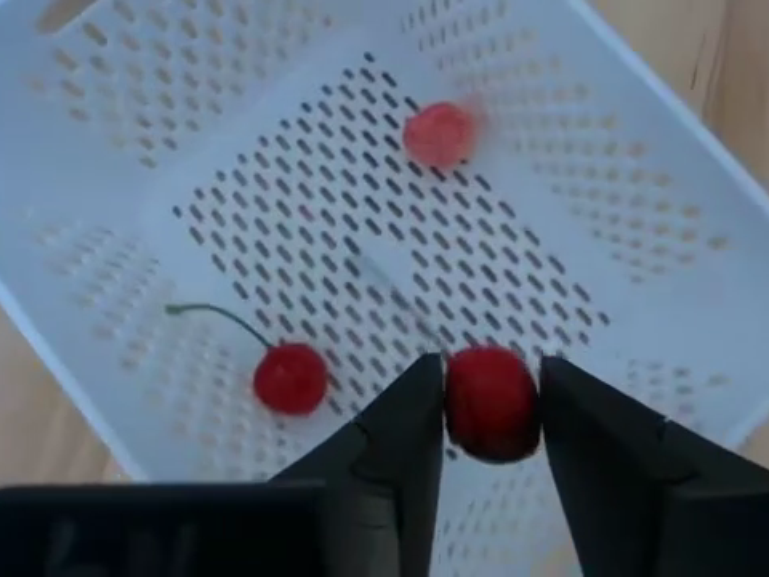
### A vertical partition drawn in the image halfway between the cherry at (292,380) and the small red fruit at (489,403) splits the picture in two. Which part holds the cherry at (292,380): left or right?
left

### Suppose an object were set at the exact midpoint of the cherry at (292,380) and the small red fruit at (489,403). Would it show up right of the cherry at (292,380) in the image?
yes

